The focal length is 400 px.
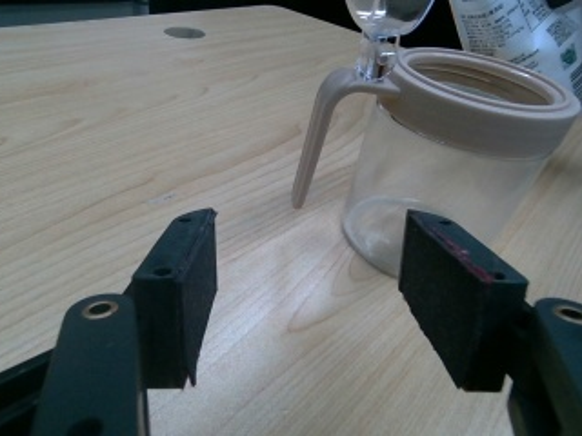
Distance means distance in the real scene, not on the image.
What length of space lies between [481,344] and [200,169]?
205 millimetres

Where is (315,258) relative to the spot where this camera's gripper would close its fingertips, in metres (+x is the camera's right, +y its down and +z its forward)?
(0.008, 0.014, 0.090)

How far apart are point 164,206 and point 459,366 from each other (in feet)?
0.576

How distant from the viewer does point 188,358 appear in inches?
2.91

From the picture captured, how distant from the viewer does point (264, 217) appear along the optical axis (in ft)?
0.730

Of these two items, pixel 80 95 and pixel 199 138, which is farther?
pixel 80 95

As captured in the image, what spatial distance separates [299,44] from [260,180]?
0.323 m

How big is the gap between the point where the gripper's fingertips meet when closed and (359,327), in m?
0.078

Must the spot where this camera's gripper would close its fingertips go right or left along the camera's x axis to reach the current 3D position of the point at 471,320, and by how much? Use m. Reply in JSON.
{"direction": "right", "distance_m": 0.029}

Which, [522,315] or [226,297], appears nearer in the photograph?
[522,315]

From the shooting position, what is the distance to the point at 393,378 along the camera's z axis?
0.157 m

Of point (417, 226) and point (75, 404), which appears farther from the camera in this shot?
point (417, 226)

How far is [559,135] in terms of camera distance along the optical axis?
0.505ft

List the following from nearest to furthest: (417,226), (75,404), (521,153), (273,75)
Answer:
(75,404)
(417,226)
(521,153)
(273,75)

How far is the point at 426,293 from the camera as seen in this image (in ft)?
0.295

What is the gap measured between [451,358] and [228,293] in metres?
0.114

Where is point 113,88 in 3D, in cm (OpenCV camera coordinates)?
(-14.9, -10.9, 32.2)

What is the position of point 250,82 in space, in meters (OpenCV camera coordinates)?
(-0.040, -0.131, 0.378)

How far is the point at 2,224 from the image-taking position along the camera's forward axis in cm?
18.4

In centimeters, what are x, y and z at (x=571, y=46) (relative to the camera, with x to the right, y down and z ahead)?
(18.3, -11.3, 26.6)

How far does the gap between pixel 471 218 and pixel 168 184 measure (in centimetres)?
16.3

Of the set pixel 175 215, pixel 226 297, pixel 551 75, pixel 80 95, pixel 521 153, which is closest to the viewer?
pixel 521 153

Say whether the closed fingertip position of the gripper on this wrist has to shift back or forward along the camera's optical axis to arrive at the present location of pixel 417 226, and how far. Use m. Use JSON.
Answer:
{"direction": "back", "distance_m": 0.020}

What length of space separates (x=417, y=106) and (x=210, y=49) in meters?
0.348

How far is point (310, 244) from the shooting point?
211 millimetres

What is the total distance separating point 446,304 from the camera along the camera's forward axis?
0.082 meters

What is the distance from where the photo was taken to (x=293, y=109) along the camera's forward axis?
0.342 metres
